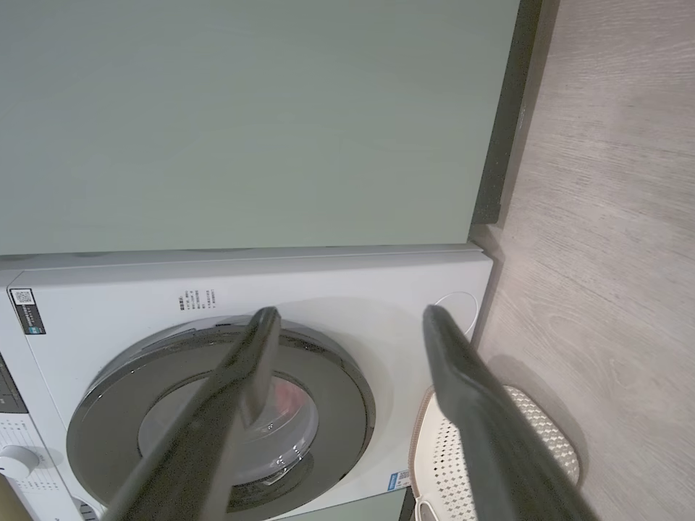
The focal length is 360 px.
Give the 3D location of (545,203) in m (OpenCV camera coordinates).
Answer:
(0.326, -0.093, 0.585)

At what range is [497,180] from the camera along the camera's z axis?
65.5cm

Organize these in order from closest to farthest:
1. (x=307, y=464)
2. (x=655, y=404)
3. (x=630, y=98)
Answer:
1. (x=655, y=404)
2. (x=630, y=98)
3. (x=307, y=464)

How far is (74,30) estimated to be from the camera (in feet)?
1.261

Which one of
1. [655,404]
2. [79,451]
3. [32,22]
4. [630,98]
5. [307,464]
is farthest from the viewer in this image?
[307,464]

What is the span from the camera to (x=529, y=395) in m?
0.614

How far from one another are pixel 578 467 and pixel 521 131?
557mm

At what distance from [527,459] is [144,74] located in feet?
1.669

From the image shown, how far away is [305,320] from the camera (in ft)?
1.898

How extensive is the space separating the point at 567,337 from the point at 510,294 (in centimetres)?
14.0

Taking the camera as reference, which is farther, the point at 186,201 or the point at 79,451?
the point at 79,451

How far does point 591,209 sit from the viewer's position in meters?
0.505

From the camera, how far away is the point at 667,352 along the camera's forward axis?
1.321 ft

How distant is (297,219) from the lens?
52.9 centimetres

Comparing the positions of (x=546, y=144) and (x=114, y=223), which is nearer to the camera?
(x=114, y=223)

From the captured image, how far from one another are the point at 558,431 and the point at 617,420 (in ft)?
0.321

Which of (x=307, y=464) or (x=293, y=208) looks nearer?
(x=293, y=208)

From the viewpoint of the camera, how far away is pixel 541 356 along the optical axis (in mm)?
590

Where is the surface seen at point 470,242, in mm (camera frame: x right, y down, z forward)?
(268, -39, 770)

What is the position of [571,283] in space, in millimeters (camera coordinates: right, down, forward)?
(343, 35, 534)

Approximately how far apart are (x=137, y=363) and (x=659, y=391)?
0.691m

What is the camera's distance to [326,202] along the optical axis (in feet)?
1.751

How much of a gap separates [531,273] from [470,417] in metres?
0.616
